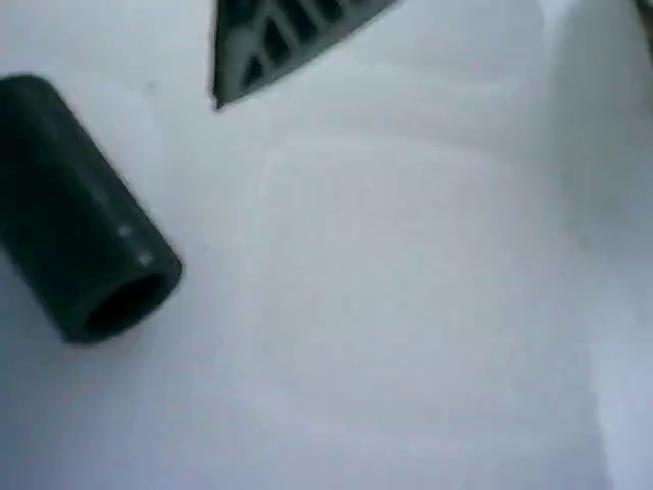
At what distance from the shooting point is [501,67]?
0.467 ft

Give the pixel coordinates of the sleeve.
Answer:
(87, 256)

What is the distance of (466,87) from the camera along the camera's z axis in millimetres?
144
